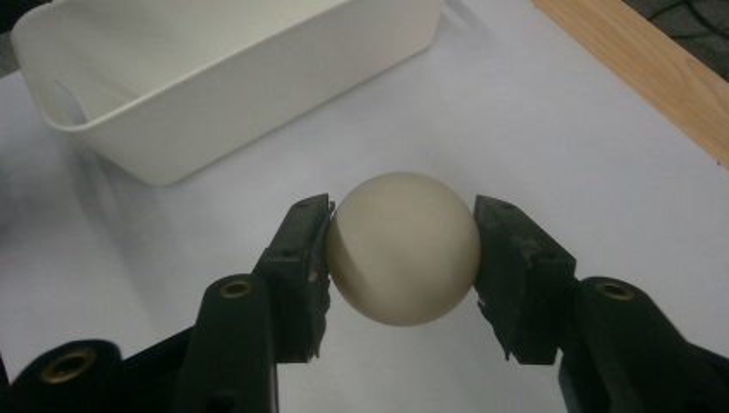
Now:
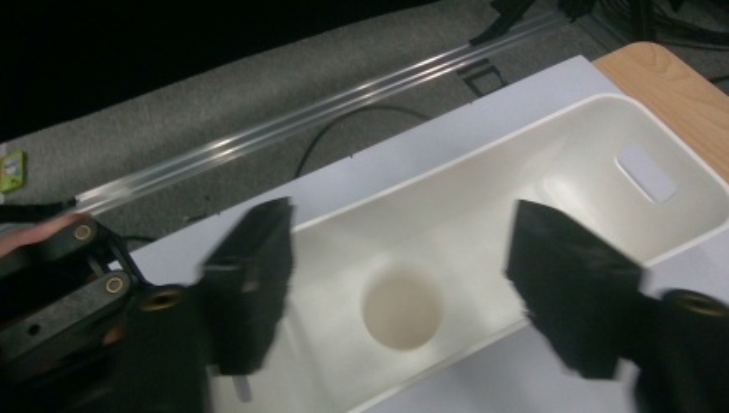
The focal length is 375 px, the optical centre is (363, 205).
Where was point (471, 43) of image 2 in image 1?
out of view
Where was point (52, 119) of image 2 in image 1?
out of view
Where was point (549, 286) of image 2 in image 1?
on the gripper
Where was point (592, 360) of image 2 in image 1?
on the gripper
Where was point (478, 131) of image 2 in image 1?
out of view
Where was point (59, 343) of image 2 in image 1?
on the gripper
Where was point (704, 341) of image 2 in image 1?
on the gripper
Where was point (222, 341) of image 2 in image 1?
on the gripper
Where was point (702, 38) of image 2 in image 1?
out of view
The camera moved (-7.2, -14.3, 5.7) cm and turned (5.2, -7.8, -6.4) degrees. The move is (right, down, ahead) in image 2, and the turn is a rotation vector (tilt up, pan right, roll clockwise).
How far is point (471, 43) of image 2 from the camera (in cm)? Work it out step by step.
In image 1: out of view, so can't triangulate
Depth by eye ≈ 124.7 cm
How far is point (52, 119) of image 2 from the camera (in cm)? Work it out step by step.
In image 1: out of view, so can't triangulate
Depth by eye ≈ 108.6 cm
